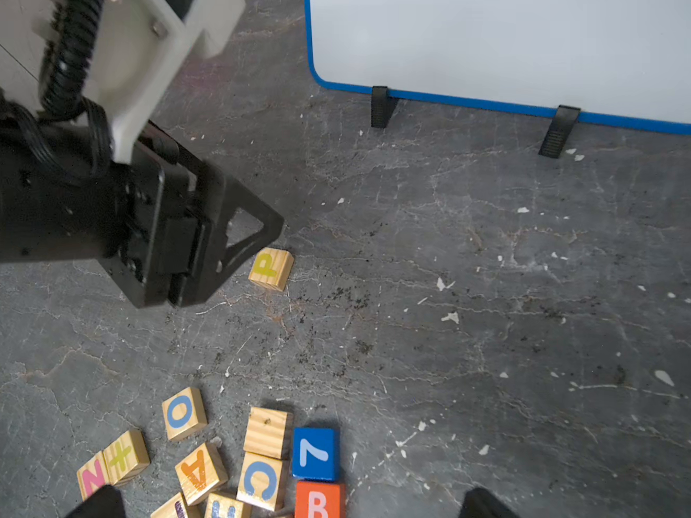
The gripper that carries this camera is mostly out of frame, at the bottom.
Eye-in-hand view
Does the end effector need a leftward or rightward shift to align with the wooden block located at (x=177, y=517)? Left
Along the gripper's pointing direction, how far is the fingertip plane from the wooden block located at (x=177, y=517)? ~3.9in
